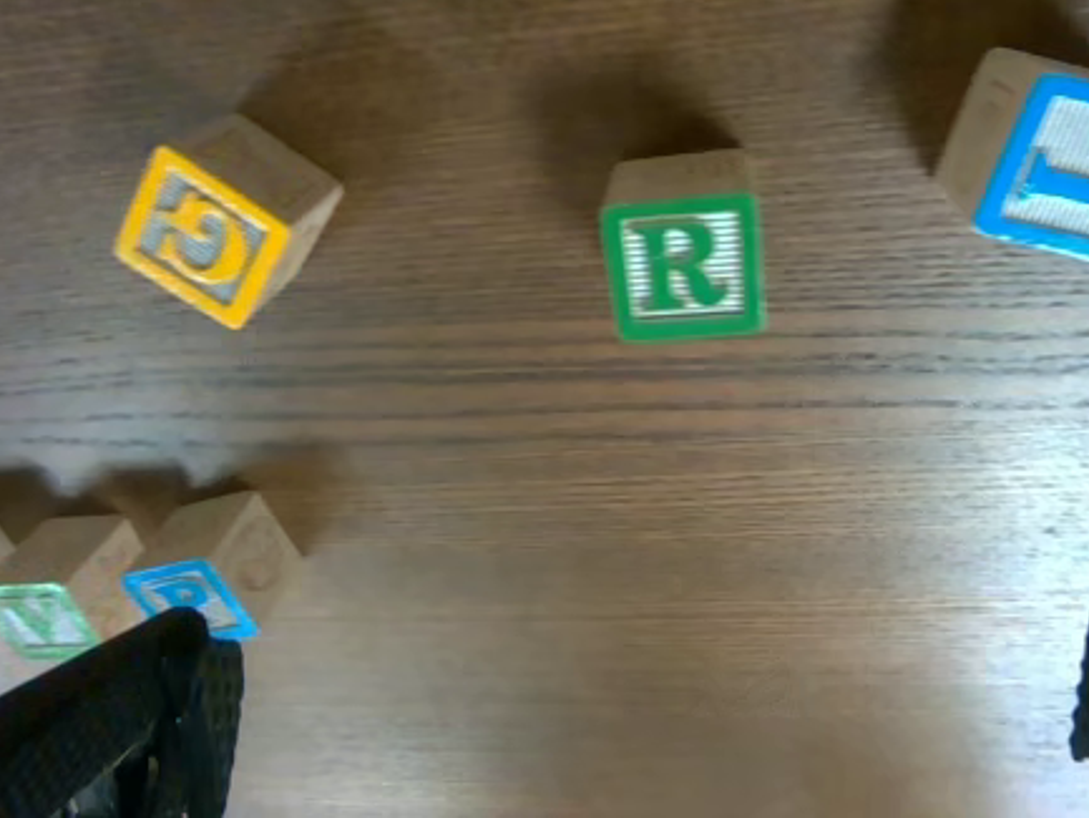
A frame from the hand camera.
Input: If you stretched a string from the yellow cube at 235,202 straight to the green-faced cube at 682,240, how long would it be?
(A) 9 cm
(B) 6 cm
Output: (A) 9 cm
Input: How far should the jaws open to grab the green-faced cube at 682,240? A rough figure will do.
Output: 3 cm
